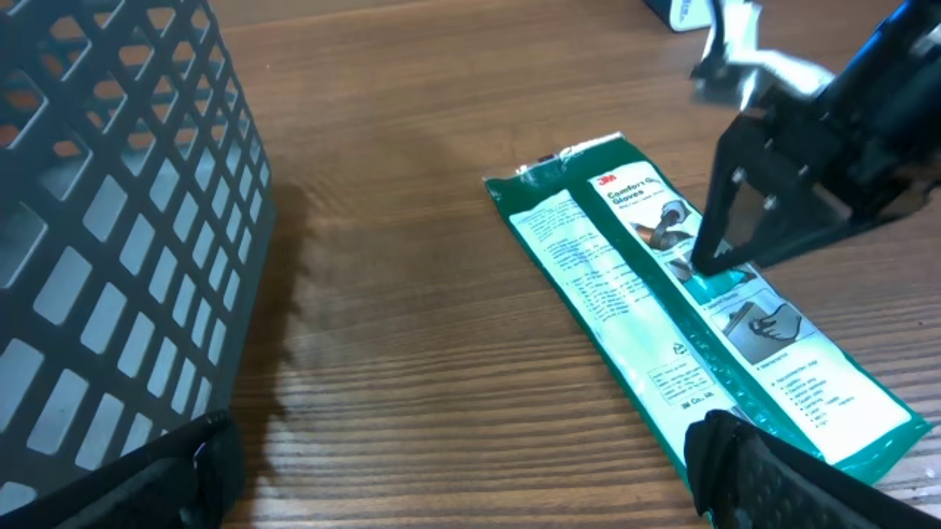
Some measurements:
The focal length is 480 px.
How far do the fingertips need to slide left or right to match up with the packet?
Right by 146 millimetres

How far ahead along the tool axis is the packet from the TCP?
172 millimetres

